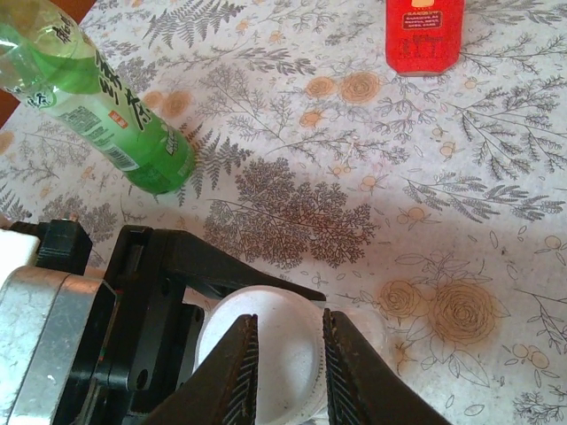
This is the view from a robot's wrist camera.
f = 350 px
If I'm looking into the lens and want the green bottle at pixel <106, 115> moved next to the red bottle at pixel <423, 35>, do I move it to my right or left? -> left
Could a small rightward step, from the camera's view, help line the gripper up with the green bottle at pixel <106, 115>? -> no
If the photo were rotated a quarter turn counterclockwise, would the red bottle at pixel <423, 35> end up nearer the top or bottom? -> top
